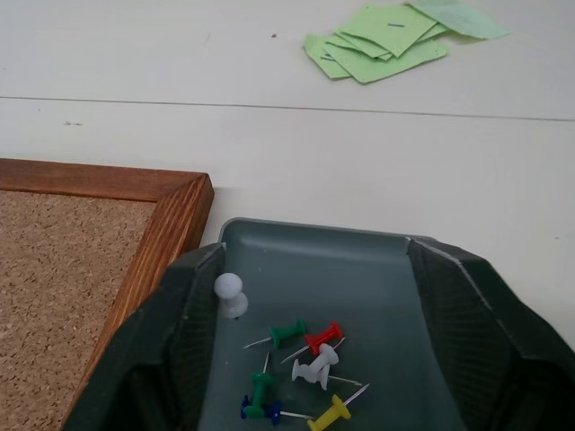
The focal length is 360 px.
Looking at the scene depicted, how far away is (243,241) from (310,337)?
0.052m

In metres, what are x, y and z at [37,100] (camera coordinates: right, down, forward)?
(-0.167, -0.079, 0.237)

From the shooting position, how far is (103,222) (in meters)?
0.158

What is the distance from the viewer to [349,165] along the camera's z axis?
7.57 inches

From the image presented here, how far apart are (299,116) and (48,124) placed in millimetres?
159

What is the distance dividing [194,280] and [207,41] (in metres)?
0.253

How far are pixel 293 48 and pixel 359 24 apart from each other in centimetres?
5.4

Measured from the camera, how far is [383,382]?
0.128 meters

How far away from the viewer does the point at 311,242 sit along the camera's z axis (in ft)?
0.516

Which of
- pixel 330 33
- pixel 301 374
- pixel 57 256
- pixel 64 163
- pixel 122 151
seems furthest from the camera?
pixel 330 33

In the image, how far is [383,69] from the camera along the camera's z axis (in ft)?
0.791

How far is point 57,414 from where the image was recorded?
0.113m

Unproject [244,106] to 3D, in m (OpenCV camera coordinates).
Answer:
(-0.024, -0.070, 0.226)

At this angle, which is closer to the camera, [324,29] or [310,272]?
[310,272]

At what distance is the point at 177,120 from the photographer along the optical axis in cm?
21.8

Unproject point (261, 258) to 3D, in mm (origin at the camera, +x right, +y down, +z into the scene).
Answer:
(-9, 19, 156)

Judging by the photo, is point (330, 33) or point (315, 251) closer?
point (315, 251)

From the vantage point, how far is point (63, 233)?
0.155 meters

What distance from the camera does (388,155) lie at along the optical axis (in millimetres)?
196

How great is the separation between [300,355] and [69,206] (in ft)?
0.410

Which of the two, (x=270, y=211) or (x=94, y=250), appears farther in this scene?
(x=270, y=211)

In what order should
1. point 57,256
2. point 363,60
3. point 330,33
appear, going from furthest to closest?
point 330,33 > point 363,60 > point 57,256

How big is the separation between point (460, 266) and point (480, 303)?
1.0 centimetres
